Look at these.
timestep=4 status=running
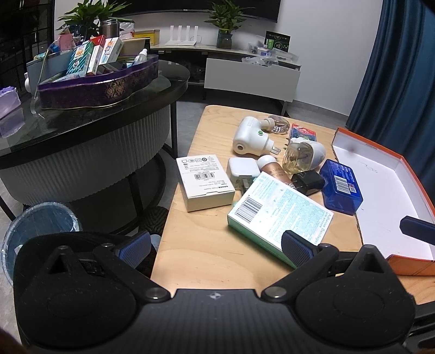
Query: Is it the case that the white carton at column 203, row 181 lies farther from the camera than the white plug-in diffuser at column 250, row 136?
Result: no
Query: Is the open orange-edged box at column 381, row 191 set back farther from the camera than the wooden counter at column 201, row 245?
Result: yes
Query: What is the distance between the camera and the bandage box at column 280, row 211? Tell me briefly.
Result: 20.4 centimetres or so.
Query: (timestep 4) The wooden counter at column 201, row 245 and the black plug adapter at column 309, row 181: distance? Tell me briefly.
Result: Just about 18.0 centimetres.
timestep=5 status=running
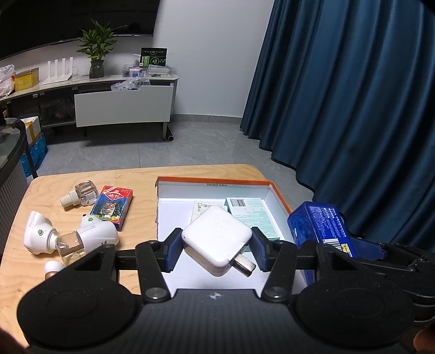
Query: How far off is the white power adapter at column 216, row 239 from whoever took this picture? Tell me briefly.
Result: The camera is 13.1 centimetres from the white power adapter at column 216, row 239.
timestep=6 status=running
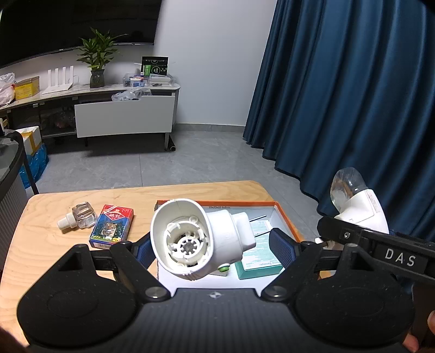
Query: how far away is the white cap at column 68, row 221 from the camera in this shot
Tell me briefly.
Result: Looks like 27.5 centimetres.
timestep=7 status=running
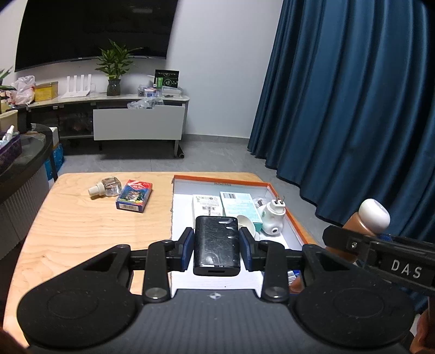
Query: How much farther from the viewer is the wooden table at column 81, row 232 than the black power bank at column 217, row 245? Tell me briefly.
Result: By about 16.3 centimetres.
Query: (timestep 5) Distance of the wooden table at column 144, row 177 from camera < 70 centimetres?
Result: yes
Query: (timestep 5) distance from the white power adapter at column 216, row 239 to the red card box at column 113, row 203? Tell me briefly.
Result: Around 25.3 centimetres, point to point.
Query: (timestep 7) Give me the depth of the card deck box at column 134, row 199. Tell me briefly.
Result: Somewhere near 38.0 centimetres.
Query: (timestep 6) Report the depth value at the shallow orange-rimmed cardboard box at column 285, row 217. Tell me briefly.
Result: The shallow orange-rimmed cardboard box at column 285, row 217 sits about 35.5 centimetres away.
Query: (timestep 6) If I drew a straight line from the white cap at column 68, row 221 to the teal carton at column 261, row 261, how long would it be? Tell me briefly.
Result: Just about 32.4 centimetres.
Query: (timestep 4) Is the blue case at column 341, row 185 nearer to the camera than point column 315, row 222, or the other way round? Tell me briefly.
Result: I'd say point column 315, row 222.
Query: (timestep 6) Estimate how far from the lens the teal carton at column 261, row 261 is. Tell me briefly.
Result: That's 27.9 centimetres.
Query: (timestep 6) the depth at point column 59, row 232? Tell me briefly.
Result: It's 27.3 centimetres away.
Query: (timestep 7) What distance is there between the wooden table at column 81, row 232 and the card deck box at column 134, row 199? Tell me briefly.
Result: Looks like 12.5 centimetres.
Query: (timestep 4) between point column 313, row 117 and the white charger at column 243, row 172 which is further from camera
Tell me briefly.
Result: Point column 313, row 117, by depth.
